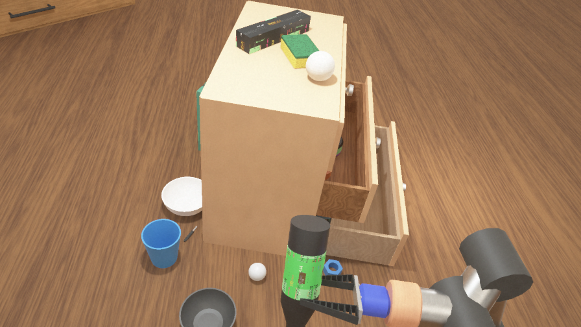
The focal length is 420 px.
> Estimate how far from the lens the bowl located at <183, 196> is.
Around 1.115 m.
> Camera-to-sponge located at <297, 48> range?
Around 0.864 m.
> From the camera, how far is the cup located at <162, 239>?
Around 0.977 m.
